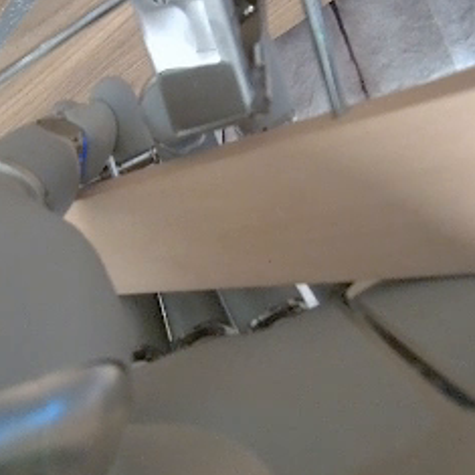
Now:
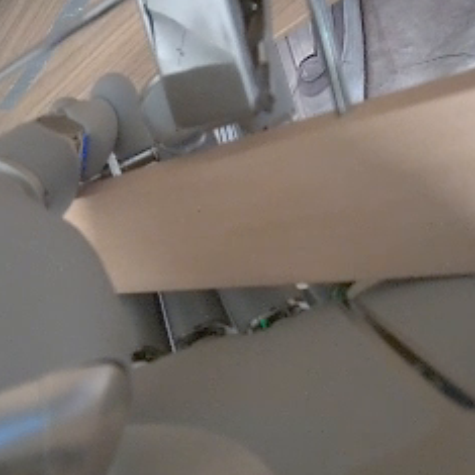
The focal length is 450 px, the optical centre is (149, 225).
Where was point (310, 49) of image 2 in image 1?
hidden
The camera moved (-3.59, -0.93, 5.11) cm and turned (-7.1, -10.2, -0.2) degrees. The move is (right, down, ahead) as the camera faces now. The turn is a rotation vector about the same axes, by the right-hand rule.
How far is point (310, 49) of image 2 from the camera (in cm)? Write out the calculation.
In image 1: hidden, so can't triangulate
Depth ≈ 53.0 cm
